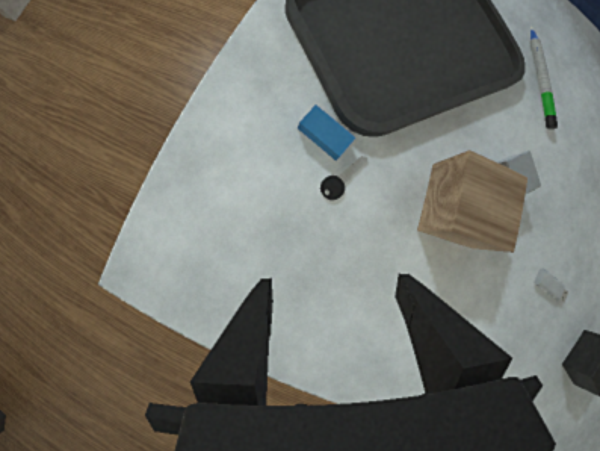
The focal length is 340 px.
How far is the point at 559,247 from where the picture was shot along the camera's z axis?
0.928ft

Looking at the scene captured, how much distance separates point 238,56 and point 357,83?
102mm

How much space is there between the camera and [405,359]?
10.48 inches

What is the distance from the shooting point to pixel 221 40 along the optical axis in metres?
1.14

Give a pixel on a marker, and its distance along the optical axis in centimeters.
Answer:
(543,82), 27.2 centimeters

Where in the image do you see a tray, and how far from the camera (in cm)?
(401, 40), 26.4 cm

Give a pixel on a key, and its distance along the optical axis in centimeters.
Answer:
(340, 180), 25.8 centimeters

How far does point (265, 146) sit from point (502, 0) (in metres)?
0.33

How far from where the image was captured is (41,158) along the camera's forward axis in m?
1.07

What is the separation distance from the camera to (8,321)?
1047 mm

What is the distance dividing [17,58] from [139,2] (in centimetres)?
65.8

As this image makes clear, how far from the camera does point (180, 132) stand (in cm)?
25.0

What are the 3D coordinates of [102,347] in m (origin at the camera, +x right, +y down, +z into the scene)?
(-0.753, 0.473, 1.093)

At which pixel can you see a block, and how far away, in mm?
(325, 132), 243 mm

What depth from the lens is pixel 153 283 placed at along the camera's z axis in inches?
9.75

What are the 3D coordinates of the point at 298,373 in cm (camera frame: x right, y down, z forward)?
(-0.1, 11.9, 25.8)

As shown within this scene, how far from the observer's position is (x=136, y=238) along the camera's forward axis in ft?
0.81

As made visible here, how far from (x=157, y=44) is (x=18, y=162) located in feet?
2.51

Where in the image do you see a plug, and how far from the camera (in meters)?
(550, 285), 0.271 meters
